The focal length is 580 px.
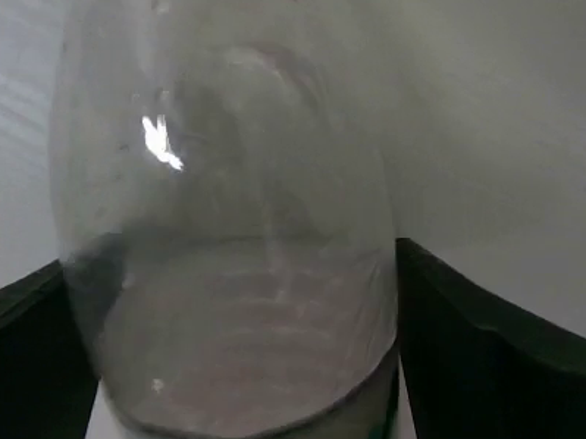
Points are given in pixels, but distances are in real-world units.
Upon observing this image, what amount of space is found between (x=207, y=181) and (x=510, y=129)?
0.261 feet

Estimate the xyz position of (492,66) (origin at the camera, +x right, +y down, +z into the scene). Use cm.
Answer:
(4.7, -3.6, 13.3)

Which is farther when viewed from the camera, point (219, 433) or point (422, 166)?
point (422, 166)

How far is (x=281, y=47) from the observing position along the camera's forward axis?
0.117 meters

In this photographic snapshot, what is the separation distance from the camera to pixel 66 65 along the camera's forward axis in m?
0.130

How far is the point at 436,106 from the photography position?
13.8 centimetres

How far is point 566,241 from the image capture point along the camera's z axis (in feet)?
0.519

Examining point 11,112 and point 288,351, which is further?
point 11,112

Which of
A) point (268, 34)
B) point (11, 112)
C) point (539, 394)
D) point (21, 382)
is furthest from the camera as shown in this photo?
point (11, 112)

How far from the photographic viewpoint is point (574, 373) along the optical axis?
0.064 m

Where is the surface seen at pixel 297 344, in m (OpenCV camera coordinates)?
(0.001, 0.022, 0.104)

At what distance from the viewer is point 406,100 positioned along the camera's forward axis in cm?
13.7

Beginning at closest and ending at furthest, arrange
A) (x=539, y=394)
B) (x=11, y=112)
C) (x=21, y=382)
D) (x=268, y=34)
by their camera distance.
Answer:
(x=539, y=394) → (x=21, y=382) → (x=268, y=34) → (x=11, y=112)

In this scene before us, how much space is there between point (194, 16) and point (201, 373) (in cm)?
6.5

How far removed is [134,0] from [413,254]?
7.9 centimetres

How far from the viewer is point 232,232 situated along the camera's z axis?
0.345 ft

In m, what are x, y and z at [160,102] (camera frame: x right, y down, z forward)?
(-0.024, -0.021, 0.102)

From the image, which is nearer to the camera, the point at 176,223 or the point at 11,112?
the point at 176,223

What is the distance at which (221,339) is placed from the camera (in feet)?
0.334

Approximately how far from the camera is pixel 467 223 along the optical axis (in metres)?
0.155

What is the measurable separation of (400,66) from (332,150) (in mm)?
26

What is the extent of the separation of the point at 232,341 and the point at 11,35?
87 millimetres

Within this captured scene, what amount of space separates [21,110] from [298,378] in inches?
3.63
